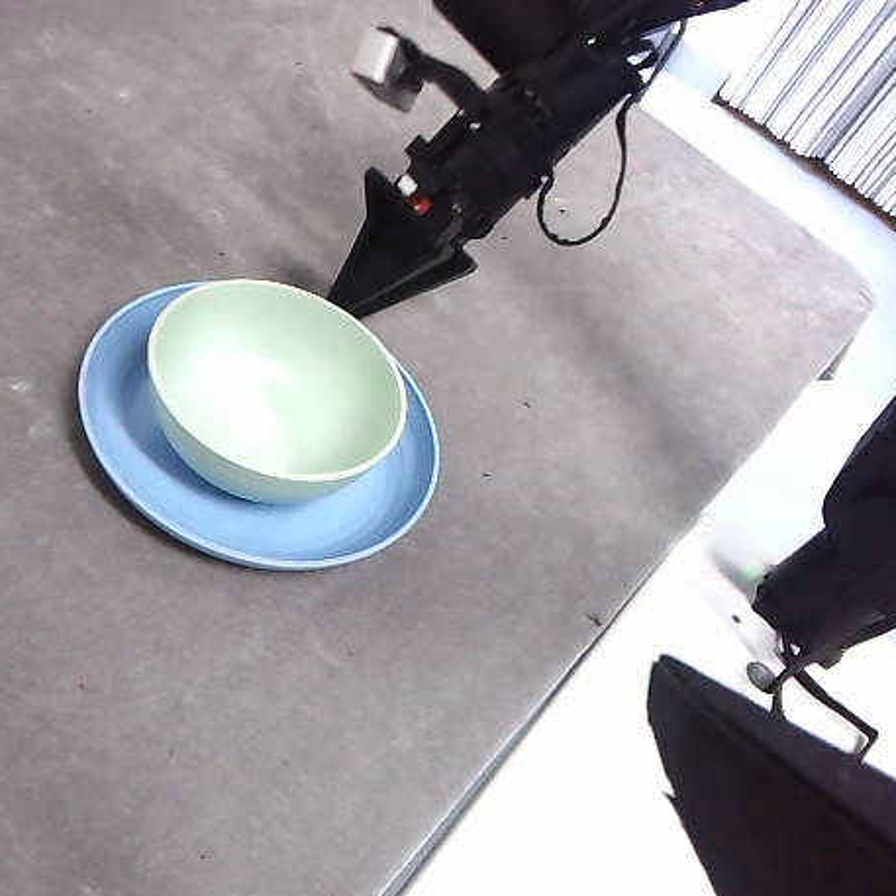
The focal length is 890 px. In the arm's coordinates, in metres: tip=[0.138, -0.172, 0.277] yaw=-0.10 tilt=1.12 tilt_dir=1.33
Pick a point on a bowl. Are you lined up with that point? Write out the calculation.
Bowl: pixel (271, 383)
Where the gripper would land if lowered straight down: below the picture
Offset right in the picture ≈ 0.037 m
Offset up in the picture ≈ 0.331 m
Picture right, in the arm's axes = (cos(yaw), sin(yaw)) = (cos(-0.10), sin(-0.10)) = (0.995, -0.100)
Picture up, in the arm's axes = (-sin(yaw), cos(yaw)) = (0.100, 0.995)
Move = offset right × picture right + offset up × picture up = 0.037 × (0.995, -0.100) + 0.331 × (0.100, 0.995) = (0.070, 0.326) m
Goal = tip + move = (0.138, -0.172) + (0.070, 0.326) = (0.208, 0.154) m
Length of the move = √(0.070² + 0.326²) = 0.333 m
Lined up (within 0.02 m)? 0.333 ≥ 0.02, so no
